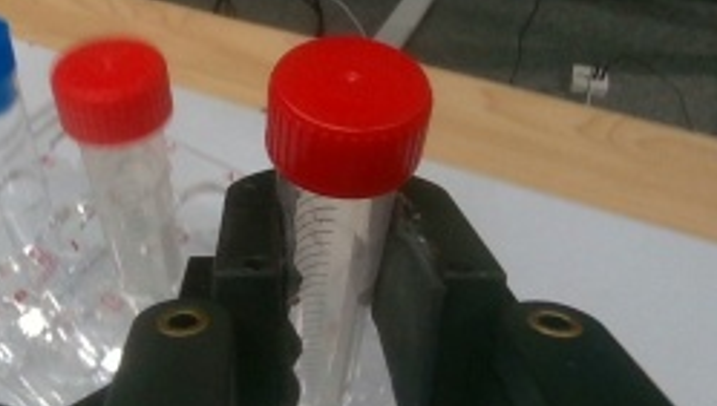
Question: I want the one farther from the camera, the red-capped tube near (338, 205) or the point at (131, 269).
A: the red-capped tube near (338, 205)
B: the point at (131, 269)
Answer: B

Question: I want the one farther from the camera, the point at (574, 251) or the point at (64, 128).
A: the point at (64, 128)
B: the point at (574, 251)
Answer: B

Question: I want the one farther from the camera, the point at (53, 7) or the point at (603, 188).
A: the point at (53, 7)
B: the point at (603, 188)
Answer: A

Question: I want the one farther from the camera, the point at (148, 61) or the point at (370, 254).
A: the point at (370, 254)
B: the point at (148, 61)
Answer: B

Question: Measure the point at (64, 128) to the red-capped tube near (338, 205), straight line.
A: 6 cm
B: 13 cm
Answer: A

